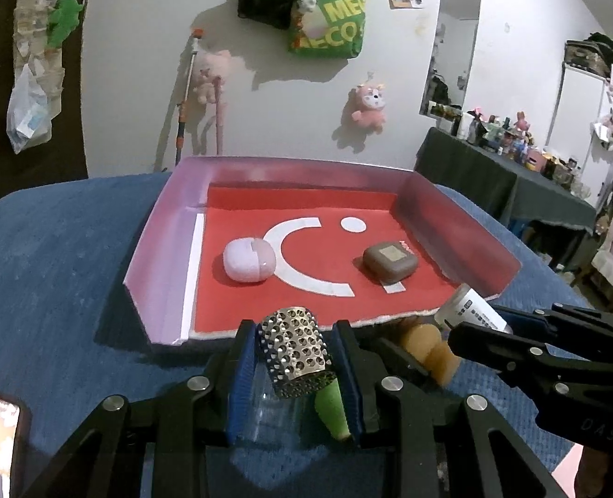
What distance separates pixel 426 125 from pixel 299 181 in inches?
55.27

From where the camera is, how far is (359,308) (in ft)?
0.788

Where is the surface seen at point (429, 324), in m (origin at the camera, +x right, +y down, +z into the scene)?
(0.092, 0.055, 0.195)

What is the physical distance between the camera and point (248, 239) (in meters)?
0.260

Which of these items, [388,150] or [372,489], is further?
[388,150]

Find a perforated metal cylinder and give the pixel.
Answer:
[295,350]

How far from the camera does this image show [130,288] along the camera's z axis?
13.5cm

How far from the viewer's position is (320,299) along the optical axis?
241 mm

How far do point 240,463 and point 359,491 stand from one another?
70mm

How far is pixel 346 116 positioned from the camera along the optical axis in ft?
4.340

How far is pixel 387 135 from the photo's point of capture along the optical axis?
1415 mm

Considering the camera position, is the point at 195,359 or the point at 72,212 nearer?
the point at 195,359

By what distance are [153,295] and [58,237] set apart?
0.666 feet

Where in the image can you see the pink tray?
[166, 257]

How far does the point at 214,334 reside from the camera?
14.9 cm

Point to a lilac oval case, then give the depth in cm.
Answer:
[247,259], 23.7 cm

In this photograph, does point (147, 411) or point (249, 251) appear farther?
point (249, 251)

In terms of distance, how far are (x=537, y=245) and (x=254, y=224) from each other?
207.1cm

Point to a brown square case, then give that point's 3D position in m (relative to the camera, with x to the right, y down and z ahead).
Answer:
[389, 261], at (0.081, 0.012, 0.272)

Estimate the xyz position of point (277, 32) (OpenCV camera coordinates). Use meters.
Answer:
(-0.117, -0.968, 1.010)

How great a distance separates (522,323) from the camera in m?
0.128
